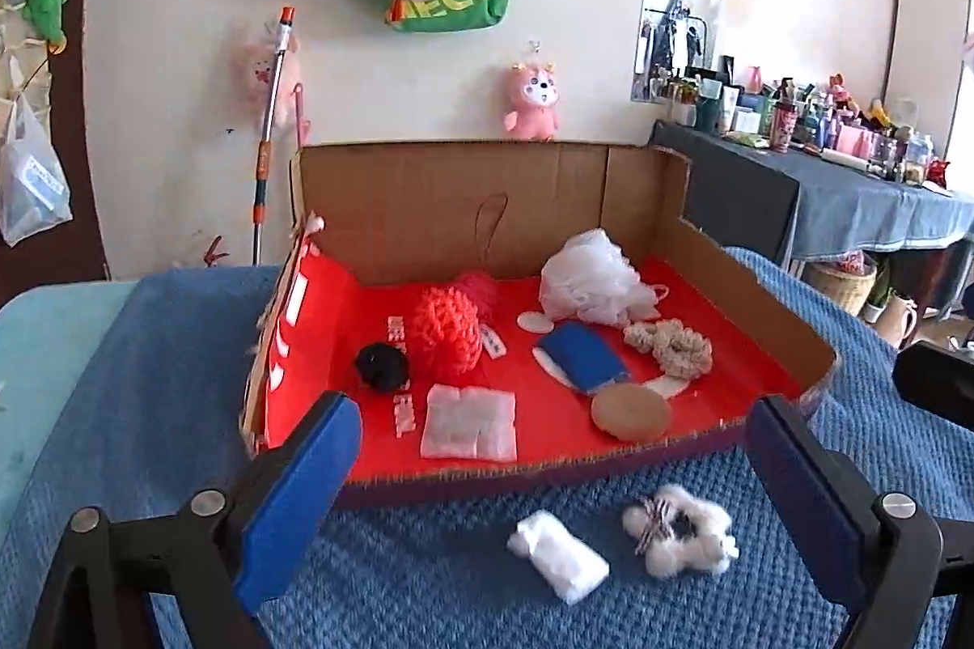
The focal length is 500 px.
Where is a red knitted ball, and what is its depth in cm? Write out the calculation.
Location: (443, 340)
Edge pixels: (444, 288), (444, 375)
Size in the image = 375 - 288 = 87 px
Physical size ≈ 6.0 cm
Distance = focal length * physical size / size in the image = 500 * 6.0 / 87 = 34.5 cm
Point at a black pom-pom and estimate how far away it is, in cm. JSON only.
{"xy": [381, 365], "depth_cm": 30.3}
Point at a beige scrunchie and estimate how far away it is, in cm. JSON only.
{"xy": [682, 350], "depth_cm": 37.6}
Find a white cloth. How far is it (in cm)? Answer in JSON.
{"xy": [569, 566], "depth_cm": 20.7}
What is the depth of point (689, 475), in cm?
28.3
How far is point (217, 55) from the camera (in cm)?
106.7
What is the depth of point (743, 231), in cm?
117.6
